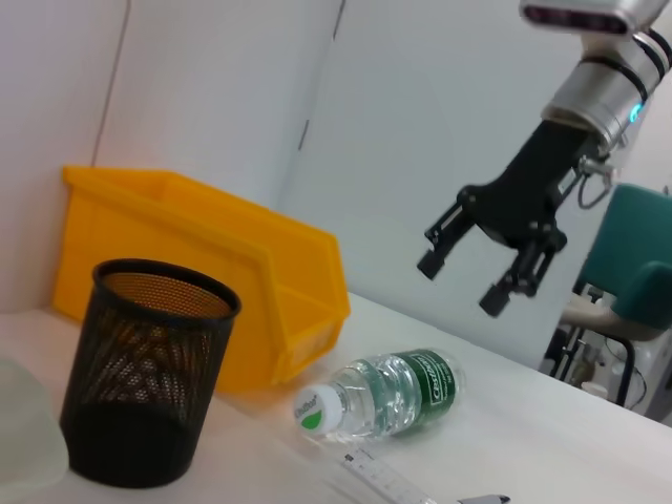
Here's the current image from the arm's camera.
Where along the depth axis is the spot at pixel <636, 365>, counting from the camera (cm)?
182.4cm

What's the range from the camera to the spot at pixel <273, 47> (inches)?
28.6in

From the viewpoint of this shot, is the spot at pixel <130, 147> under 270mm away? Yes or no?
no

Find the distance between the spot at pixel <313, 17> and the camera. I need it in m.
0.791m

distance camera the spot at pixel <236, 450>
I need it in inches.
16.4in

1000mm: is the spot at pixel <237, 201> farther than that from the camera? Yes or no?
no

